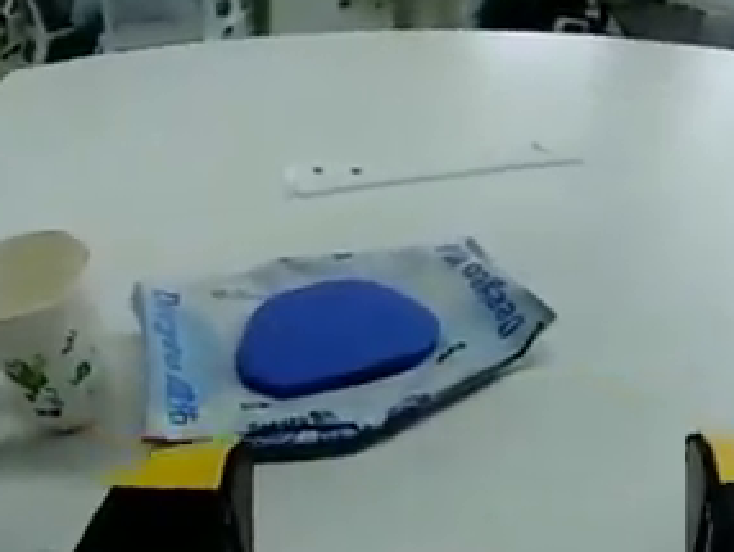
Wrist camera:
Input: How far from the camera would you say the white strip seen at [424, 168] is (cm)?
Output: About 48.5 cm
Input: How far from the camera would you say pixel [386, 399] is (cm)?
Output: About 26.0 cm
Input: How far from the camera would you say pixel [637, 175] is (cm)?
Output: About 48.9 cm
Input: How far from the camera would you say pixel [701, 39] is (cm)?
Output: About 187.6 cm
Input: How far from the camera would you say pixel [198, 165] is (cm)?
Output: About 48.2 cm
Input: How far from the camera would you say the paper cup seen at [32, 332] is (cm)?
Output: About 20.1 cm
